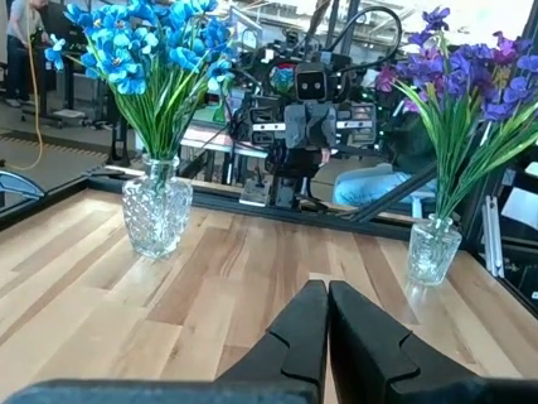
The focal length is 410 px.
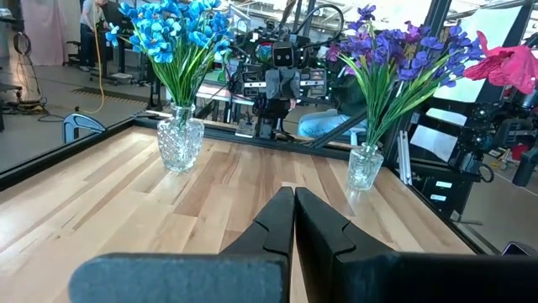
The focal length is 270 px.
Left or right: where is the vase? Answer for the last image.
right
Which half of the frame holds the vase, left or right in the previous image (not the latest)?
right
